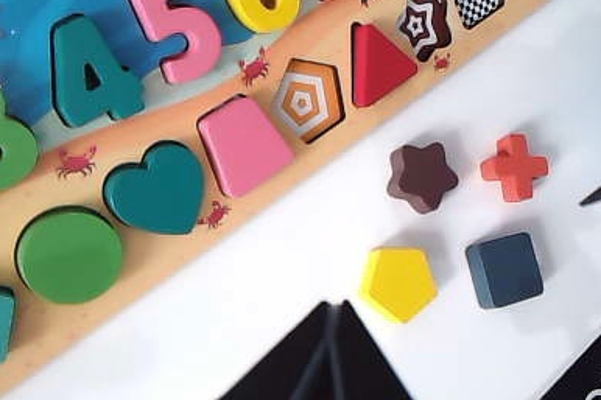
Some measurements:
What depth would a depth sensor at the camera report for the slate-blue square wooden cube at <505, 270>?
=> roughly 343 millimetres
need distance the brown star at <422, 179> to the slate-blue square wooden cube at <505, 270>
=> roughly 61 millimetres
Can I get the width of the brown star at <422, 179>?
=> roughly 33 millimetres
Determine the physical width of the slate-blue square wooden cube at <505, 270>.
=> roughly 34 millimetres
